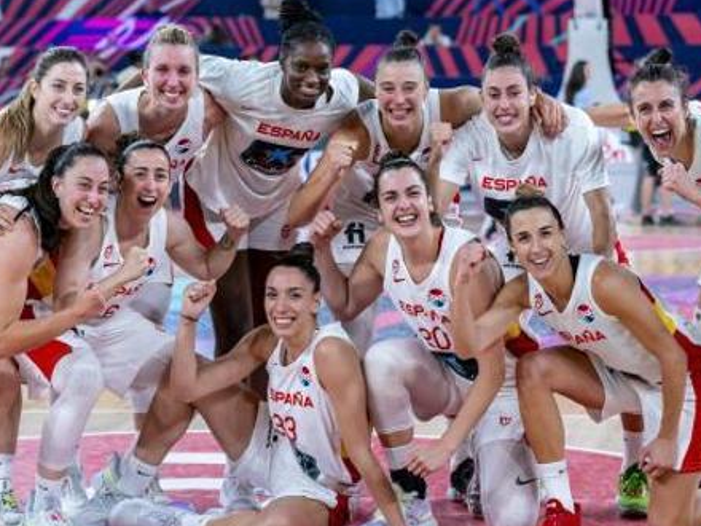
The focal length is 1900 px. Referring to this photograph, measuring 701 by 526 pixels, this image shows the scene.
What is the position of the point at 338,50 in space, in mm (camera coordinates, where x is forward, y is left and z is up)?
(21852, 137, 2441)

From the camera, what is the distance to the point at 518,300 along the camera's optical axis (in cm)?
638

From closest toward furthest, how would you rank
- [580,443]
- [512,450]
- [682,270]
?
[512,450], [580,443], [682,270]

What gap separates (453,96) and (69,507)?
2.08 meters

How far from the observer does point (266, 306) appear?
641 centimetres

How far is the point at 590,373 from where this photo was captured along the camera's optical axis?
6.52 meters

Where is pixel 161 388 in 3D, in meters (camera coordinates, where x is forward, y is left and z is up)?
(6.69, 0.66, -0.44)

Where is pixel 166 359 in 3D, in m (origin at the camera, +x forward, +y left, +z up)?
(6.67, 0.64, -0.34)

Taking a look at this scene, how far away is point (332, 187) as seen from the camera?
274 inches

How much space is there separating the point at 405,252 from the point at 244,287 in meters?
1.18

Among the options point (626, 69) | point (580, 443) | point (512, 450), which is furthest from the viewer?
point (626, 69)

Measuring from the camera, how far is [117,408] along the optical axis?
8.92 m

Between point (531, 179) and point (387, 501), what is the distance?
1.45 m

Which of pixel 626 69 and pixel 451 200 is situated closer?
pixel 451 200

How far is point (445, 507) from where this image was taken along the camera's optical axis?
22.7 feet

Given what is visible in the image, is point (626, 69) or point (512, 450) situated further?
point (626, 69)

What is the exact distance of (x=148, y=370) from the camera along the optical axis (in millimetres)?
6679

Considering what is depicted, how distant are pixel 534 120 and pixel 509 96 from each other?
25cm

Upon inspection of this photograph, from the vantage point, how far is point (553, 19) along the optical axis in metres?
22.3

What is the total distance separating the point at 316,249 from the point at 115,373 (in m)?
0.95

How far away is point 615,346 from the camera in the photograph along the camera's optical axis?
6.42m

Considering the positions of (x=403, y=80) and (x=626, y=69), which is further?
(x=626, y=69)

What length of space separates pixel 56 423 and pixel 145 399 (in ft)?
2.12
